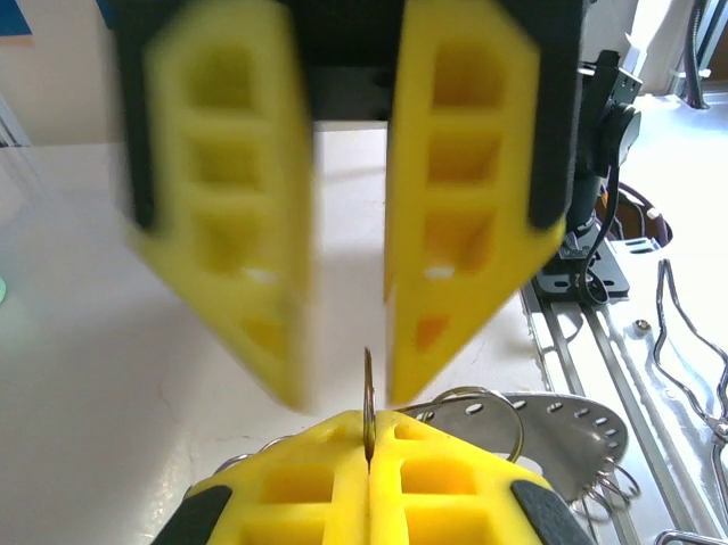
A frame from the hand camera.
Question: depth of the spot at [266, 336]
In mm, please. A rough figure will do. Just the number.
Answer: 69

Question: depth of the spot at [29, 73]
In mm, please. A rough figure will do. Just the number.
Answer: 658

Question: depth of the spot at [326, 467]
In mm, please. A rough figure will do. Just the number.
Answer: 72

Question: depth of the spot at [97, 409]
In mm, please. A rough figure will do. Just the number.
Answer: 303

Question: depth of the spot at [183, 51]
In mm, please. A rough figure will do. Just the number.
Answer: 64

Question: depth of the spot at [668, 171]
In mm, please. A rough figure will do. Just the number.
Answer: 472

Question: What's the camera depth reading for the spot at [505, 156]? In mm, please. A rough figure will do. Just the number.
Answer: 66

